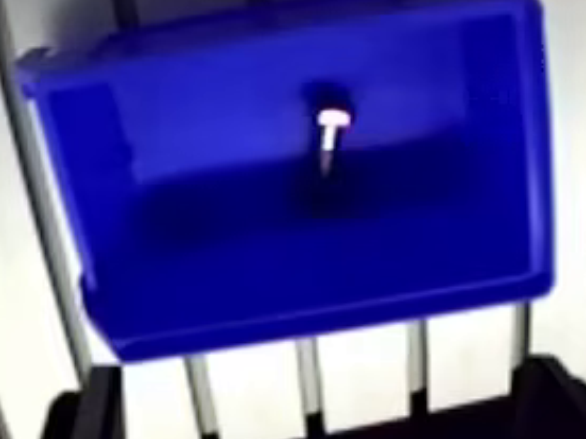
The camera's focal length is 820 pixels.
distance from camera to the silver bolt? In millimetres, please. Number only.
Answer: 307
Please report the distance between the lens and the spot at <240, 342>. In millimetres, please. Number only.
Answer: 273
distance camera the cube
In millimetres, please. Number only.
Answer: Not in this picture.
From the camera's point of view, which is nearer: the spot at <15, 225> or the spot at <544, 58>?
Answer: spot at <544, 58>
